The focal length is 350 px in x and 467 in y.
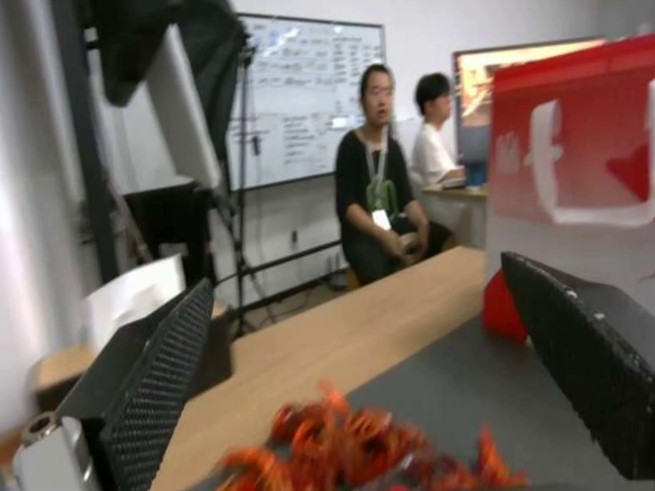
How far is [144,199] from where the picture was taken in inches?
96.72

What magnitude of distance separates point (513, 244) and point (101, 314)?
0.557m

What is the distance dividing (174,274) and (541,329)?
1.608 ft

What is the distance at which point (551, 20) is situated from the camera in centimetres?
459.8

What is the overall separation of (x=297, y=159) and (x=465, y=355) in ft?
7.634

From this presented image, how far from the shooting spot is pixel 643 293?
381 millimetres

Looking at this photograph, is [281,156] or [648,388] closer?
[648,388]

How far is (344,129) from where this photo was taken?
2.905 metres

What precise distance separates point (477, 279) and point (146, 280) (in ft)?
1.998

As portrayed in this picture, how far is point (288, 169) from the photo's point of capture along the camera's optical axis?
2.651 metres

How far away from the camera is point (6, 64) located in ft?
1.554

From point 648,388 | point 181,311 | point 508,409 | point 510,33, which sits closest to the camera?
point 648,388

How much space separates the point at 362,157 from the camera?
1.977 m

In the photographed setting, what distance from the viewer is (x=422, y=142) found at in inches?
87.23

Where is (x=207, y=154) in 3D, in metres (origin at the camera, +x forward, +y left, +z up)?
(1.049, 0.363, 0.206)

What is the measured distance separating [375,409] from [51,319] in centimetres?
46.7

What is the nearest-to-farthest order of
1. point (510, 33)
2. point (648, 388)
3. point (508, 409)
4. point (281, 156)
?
point (648, 388) → point (508, 409) → point (281, 156) → point (510, 33)

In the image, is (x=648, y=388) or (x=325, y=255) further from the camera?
(x=325, y=255)

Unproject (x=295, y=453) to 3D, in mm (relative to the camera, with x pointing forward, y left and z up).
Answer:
(333, 31, -150)

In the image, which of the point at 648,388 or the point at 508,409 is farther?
the point at 508,409

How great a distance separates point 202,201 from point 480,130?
62.47 inches

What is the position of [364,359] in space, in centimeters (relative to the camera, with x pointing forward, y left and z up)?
(51.4, -5.4, -12.6)

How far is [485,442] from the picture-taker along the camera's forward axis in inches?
12.61
